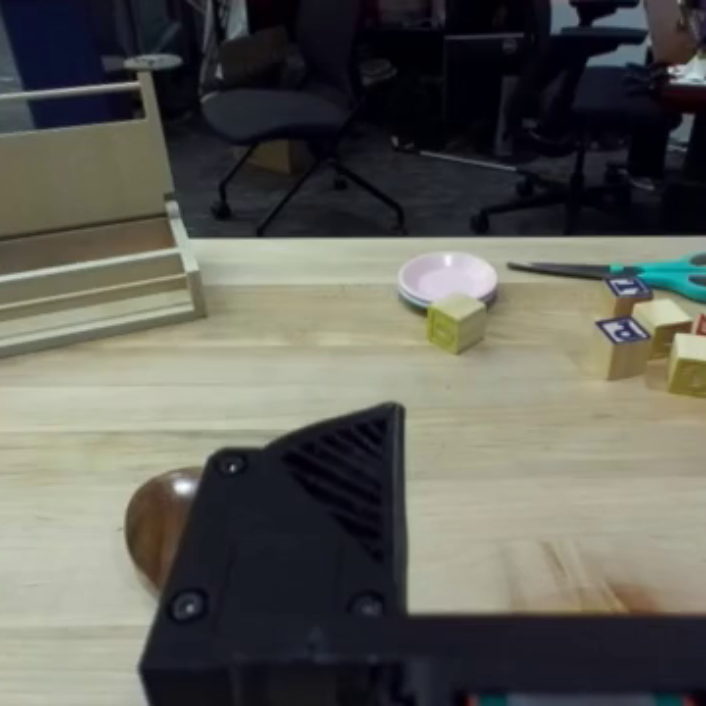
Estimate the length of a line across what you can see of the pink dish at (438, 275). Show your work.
Actual span ≈ 7.9 cm
Opposite edges: (398, 279), (494, 272)
Span in the image = √((494 − 398)² + (279 − 272)²) = 96 px
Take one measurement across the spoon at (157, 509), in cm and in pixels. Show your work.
Actual span ≈ 4.9 cm
Opposite edges: (137, 569), (171, 471)
Span in the image = √((171 − 137)² + (569 − 471)²) = 104 px
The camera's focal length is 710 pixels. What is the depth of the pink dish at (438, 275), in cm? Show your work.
Depth = focal length × actual span / span in the image = 710 × 7.9 / 96 = 58.4 cm
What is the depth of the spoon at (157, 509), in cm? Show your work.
Depth = focal length × actual span / span in the image = 710 × 4.9 / 104 = 33.5 cm
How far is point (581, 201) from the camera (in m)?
2.756
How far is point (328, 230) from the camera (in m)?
2.757
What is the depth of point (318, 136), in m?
2.312
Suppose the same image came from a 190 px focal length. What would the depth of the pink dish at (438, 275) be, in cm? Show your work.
Depth = focal length × actual span / span in the image = 190 × 7.9 / 96 = 15.6 cm
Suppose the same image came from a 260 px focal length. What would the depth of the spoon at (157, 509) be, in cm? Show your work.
Depth = focal length × actual span / span in the image = 260 × 4.9 / 104 = 12.2 cm
